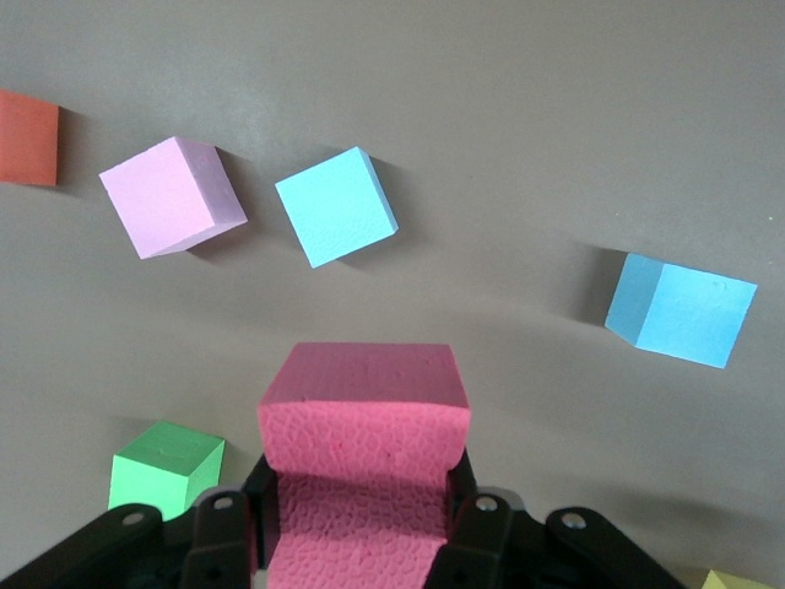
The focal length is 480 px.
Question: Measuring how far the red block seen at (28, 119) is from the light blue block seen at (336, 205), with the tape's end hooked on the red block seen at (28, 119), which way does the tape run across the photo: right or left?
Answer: right

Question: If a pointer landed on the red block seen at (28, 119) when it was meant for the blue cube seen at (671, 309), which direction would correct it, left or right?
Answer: right

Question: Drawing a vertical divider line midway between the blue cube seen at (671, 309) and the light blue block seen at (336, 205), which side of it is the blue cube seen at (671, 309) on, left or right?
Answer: right

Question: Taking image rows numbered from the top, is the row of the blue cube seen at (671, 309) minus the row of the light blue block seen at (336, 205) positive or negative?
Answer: positive

